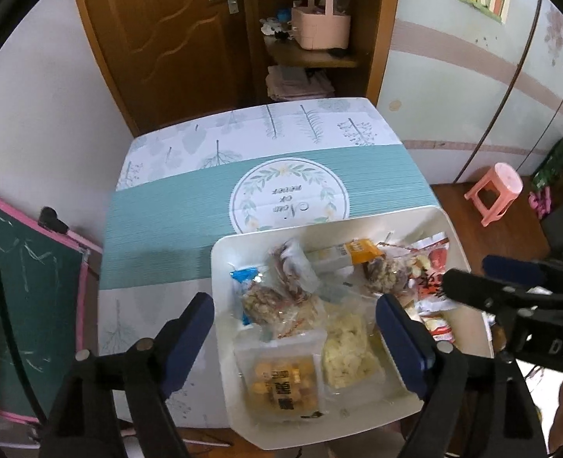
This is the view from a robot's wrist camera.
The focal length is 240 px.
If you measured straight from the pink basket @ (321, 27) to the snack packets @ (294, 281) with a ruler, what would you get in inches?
32.6
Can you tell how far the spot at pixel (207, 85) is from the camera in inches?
46.9
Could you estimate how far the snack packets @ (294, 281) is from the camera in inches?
12.3
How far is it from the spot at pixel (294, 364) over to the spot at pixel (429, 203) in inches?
15.4
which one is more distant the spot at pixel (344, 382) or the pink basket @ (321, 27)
pink basket @ (321, 27)
